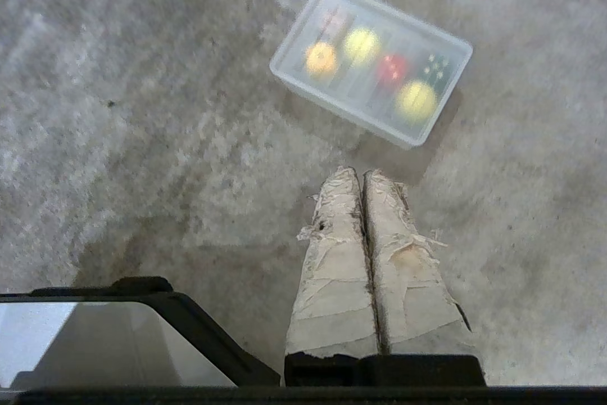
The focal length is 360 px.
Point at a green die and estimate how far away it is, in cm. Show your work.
Pixel: (433, 72)
Edges: (428, 84), (447, 58)
Apparent size = √((447 − 428)² + (84 − 58)²) = 32 px
Actual size ≈ 5.1 cm
Depth = focal length × actual size / apparent size = 360 × 5.1 / 32 = 57.4 cm
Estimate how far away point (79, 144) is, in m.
0.656
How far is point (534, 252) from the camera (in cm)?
57.9
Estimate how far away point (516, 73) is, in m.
0.612
